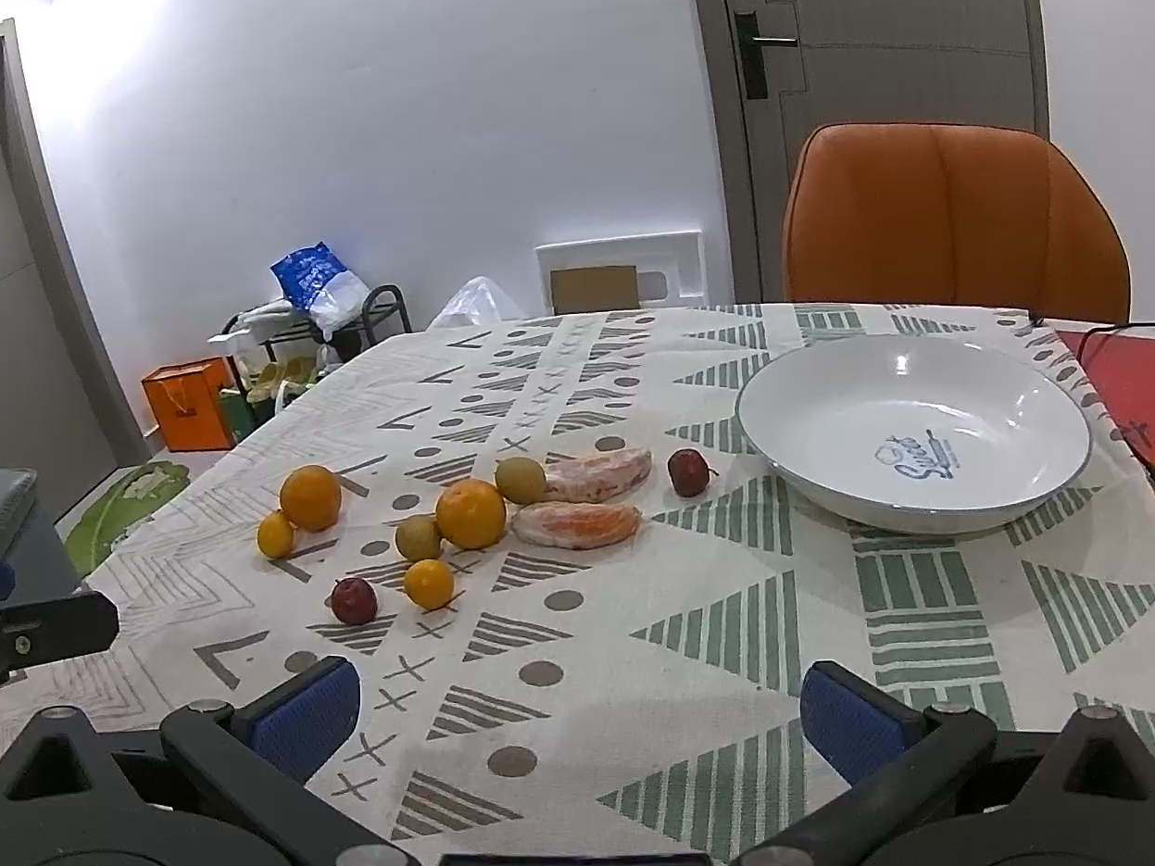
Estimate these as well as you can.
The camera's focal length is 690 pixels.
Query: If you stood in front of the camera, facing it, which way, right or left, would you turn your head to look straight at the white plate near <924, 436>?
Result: Left
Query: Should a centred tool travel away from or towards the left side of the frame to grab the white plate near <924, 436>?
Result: Away from
